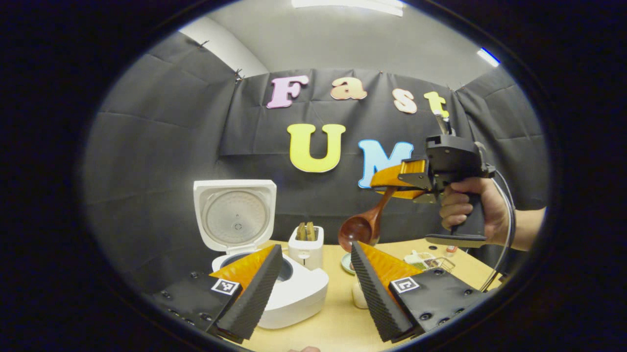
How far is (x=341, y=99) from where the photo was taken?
922 mm

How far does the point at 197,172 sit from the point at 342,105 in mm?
1046

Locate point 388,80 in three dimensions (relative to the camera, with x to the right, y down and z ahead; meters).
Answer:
(0.560, -0.843, 0.863)

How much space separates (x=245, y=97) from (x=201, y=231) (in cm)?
114.3

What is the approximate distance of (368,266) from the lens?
0.308 ft

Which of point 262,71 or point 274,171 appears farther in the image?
point 262,71

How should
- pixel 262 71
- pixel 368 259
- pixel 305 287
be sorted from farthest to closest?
pixel 262 71 > pixel 305 287 > pixel 368 259

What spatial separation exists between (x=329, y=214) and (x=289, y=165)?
412 mm

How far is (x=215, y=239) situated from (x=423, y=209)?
3.400ft

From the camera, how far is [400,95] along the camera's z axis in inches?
33.38

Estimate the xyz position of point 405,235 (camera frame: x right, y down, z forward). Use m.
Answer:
(0.569, 0.406, 0.797)

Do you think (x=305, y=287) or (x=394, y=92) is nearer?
(x=305, y=287)

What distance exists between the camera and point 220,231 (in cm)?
38.7

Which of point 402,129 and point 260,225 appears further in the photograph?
point 402,129

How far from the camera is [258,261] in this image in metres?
0.105

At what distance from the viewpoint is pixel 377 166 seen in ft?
2.801

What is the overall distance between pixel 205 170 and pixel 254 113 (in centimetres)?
57.3

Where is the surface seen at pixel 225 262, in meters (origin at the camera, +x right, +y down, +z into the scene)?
(-0.249, 0.267, 0.325)

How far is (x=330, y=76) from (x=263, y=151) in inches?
32.11

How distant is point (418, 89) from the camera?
82.6 cm

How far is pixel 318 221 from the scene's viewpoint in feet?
2.984

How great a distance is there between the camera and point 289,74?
978 mm

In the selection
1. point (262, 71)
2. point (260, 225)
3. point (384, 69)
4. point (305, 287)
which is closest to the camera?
point (305, 287)
